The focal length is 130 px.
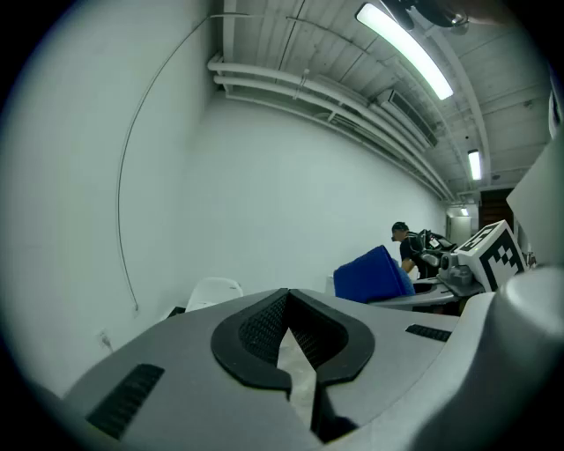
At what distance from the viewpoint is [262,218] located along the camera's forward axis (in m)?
1.389

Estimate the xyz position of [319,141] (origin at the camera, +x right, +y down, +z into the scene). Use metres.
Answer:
(0.465, -1.125, 1.597)

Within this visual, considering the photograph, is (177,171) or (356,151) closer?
(177,171)

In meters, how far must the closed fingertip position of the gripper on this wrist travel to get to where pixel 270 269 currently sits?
1.361

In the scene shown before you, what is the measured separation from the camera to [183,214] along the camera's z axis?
46.98 inches

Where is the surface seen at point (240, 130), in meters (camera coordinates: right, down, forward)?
(-0.539, -1.129, 1.362)

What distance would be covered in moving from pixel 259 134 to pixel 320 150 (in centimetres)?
80.1

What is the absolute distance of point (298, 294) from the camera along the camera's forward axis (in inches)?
3.85

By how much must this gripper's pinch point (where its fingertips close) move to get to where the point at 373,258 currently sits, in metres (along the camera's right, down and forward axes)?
(0.100, -0.012, 0.033)

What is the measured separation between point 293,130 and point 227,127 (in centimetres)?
81.9

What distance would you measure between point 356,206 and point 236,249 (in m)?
1.594

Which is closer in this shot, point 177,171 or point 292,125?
point 177,171

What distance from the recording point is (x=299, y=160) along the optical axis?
1514 millimetres

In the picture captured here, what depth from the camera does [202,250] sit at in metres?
1.229

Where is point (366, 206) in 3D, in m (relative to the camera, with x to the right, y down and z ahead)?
(1.154, -0.254, 1.713)

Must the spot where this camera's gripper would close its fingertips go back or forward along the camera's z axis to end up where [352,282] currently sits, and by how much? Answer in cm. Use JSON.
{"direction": "forward", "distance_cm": 3.7}

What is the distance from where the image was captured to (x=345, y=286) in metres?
0.152

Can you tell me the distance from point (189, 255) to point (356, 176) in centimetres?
230.2

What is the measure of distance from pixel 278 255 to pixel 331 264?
0.677m

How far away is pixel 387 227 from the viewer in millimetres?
1805

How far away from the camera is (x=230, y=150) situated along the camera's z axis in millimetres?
1330

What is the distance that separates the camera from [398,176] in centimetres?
196.1

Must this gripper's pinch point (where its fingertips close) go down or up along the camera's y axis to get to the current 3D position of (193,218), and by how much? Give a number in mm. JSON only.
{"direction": "up", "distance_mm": 111}

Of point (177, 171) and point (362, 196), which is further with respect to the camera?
point (362, 196)

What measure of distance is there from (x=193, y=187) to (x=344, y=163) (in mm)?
1902
